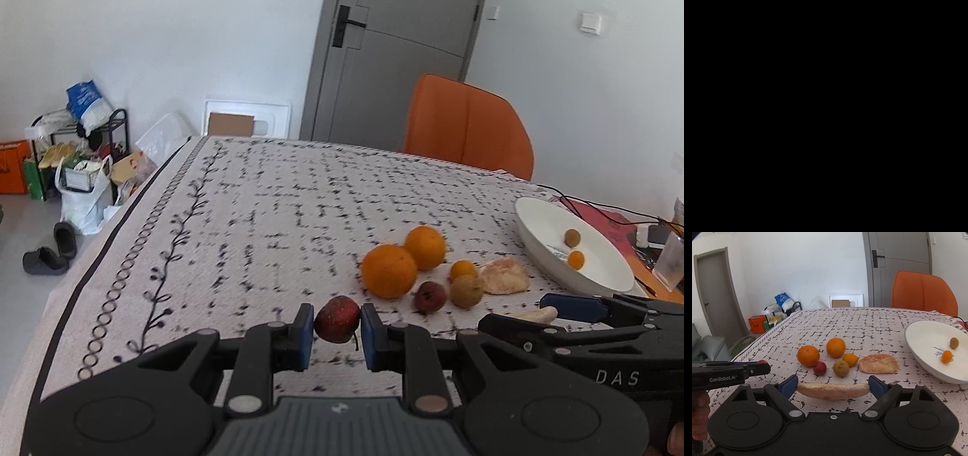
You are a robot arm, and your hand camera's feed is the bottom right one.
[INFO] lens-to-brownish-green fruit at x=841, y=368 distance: 0.200 metres
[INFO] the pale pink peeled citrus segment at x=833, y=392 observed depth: 0.120 metres
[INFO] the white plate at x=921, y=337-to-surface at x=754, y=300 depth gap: 1.791 metres
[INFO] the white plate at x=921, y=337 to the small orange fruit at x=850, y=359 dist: 0.179 metres
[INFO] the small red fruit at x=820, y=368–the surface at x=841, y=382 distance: 0.042 metres
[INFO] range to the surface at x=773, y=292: 1.870 metres
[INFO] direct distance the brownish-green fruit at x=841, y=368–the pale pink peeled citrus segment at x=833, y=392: 0.081 metres
